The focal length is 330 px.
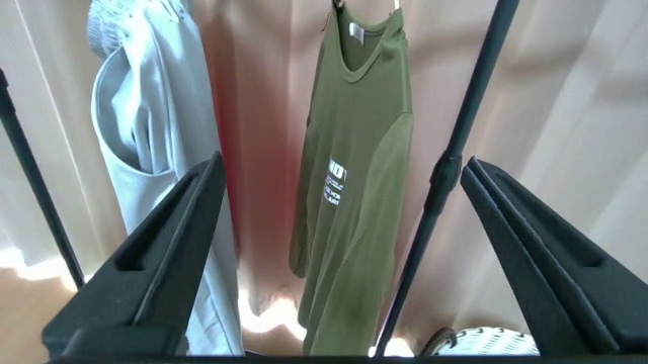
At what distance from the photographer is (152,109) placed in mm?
270

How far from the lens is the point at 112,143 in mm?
273

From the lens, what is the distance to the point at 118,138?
0.905 feet

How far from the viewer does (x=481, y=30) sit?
548 millimetres

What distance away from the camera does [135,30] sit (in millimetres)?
271

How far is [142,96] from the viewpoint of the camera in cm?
26.1

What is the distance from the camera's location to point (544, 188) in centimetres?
67.7

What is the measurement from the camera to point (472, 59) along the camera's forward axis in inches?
22.59

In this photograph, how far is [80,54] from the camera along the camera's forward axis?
56.8 cm

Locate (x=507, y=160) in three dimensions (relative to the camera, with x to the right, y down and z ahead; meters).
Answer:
(0.375, -0.048, 0.661)
